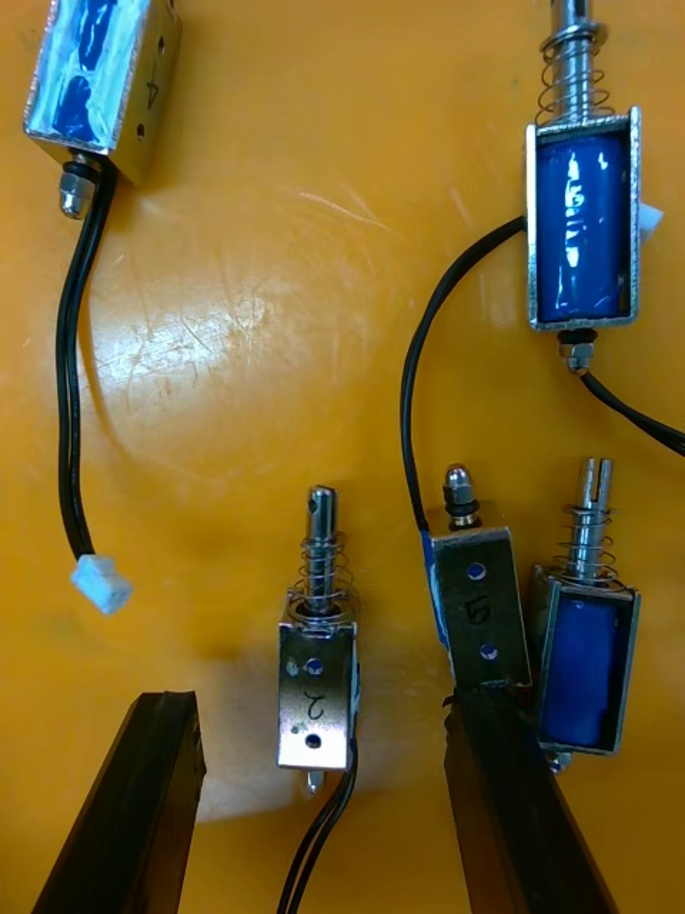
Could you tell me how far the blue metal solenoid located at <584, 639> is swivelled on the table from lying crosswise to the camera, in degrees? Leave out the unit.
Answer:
86
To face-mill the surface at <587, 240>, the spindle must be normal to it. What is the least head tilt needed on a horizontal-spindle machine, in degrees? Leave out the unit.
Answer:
76
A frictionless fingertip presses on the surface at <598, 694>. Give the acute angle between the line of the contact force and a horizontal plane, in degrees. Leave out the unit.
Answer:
84
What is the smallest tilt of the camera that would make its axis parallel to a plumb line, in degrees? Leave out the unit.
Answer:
11
